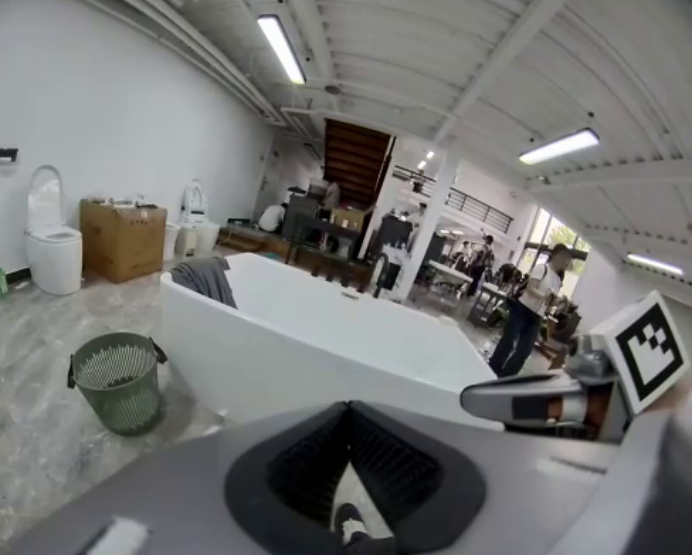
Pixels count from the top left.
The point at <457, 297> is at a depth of 4312mm.
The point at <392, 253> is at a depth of 3145mm.
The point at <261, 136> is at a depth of 3852mm.
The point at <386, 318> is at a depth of 1220mm.
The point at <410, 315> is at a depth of 1217mm.
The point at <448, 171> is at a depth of 3182mm.
